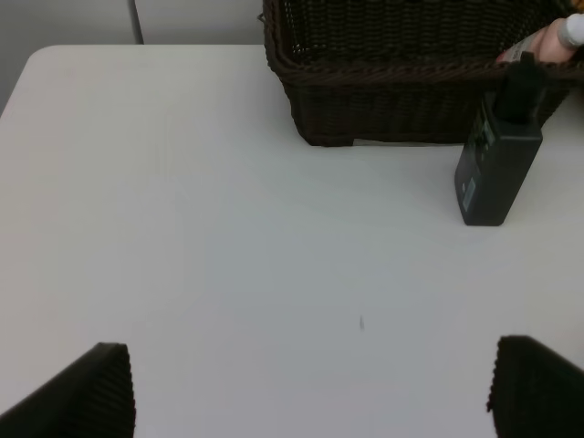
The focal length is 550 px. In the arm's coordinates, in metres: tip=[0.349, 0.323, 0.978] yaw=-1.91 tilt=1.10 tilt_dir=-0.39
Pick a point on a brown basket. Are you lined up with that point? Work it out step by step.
Brown basket: pixel (384, 70)
Where the gripper would land if lowered vertically: below the image
Offset right in the image ≈ 0.087 m
Offset up in the image ≈ 0.332 m
Image right, in the arm's axes = (cos(yaw), sin(yaw)) = (cos(-1.91), sin(-1.91)) = (-0.333, -0.943)
Image up, in the arm's axes = (-sin(yaw), cos(yaw)) = (0.943, -0.333)
Move = offset right × image right + offset up × image up = 0.087 × (-0.333, -0.943) + 0.332 × (0.943, -0.333) = (0.284, -0.193) m
Goal = tip + move = (0.349, 0.323) + (0.284, -0.193) = (0.633, 0.130) m
Distance to move = √(0.284² + (-0.193)²) = 0.343 m
Lined up (within 0.02 m)? 0.343 ≥ 0.02, so no
